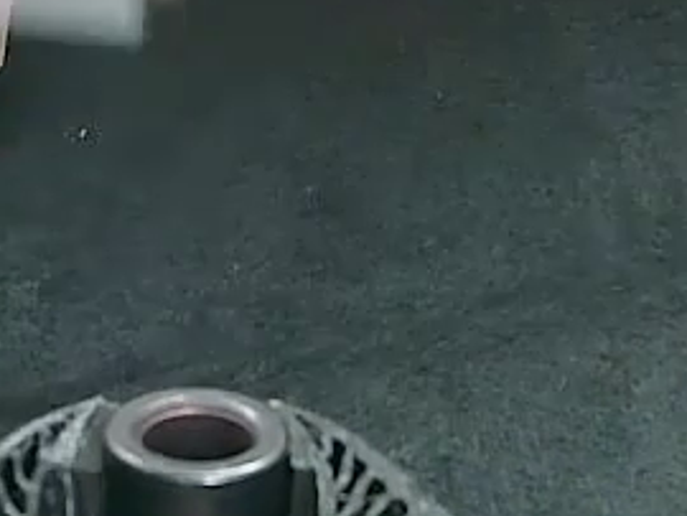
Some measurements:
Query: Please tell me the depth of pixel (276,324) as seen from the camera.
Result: about 24.7 centimeters
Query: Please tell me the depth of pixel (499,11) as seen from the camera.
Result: about 29.1 centimeters
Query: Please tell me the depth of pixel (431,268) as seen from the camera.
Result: about 24.8 centimeters
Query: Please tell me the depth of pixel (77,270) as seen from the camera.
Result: about 26.6 centimeters
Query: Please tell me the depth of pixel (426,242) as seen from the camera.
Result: about 25.2 centimeters
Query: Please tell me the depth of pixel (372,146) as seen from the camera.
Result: about 27.2 centimeters
